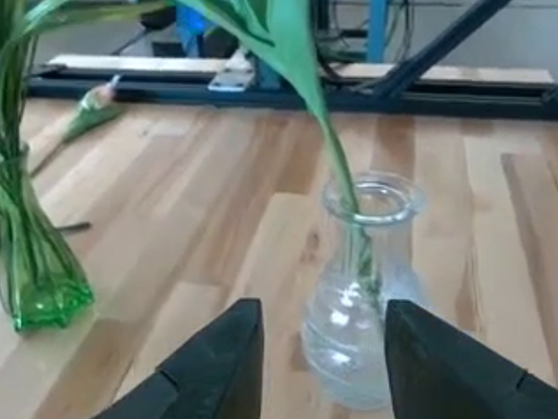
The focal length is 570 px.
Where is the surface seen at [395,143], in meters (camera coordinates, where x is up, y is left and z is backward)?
(0.074, -0.130, -0.646)

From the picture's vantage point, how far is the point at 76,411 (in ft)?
1.138

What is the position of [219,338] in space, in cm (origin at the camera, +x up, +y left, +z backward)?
(-1.9, 0.9, -8.5)

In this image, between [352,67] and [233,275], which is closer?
[233,275]

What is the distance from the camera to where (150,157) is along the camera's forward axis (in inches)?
25.33

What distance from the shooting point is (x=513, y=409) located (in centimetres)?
6.5

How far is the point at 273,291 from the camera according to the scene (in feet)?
1.430

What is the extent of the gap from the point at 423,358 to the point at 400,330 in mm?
11

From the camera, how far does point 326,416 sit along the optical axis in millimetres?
335

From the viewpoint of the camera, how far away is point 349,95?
0.722 meters

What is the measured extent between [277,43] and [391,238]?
111 mm

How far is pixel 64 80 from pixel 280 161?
1.318 ft

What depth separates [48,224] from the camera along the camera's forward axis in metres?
0.402

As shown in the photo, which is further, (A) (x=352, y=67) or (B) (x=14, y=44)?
(A) (x=352, y=67)

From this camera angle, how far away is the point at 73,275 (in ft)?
1.367

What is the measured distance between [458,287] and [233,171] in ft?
0.897

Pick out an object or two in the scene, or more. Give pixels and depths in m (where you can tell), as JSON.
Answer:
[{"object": "clear glass vase", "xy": [354, 305]}, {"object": "green vase", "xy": [37, 268], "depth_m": 0.399}]

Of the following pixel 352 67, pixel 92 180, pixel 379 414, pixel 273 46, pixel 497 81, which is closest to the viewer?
pixel 273 46
